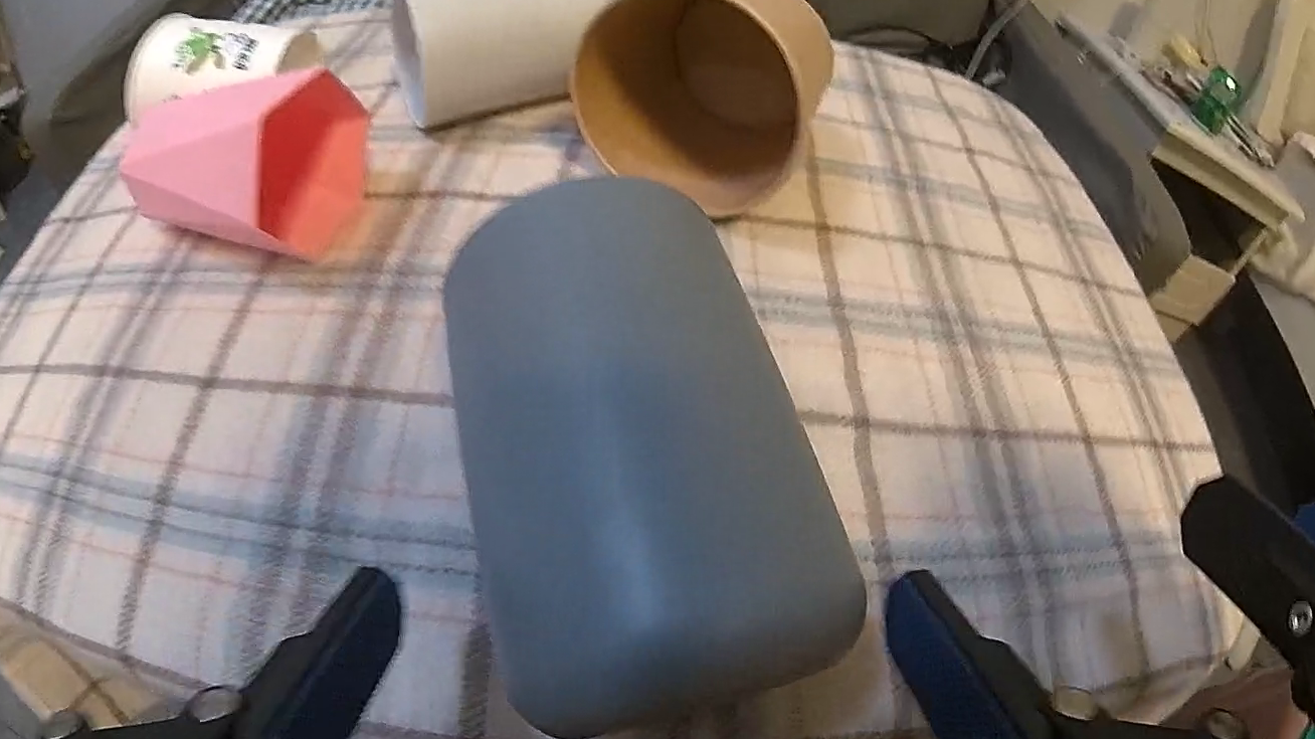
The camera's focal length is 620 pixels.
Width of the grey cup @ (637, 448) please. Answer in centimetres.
Maybe 6.3 centimetres.

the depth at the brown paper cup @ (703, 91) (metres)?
That's 0.259 metres.

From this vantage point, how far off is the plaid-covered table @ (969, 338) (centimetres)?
It's roughly 20.7 centimetres from the lens.

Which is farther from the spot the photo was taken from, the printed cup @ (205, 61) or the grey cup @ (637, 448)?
The printed cup, I'd say.

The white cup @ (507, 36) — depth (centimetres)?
I'd estimate 21.2 centimetres.

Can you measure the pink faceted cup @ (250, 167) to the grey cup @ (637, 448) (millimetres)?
About 152 millimetres, straight-line.

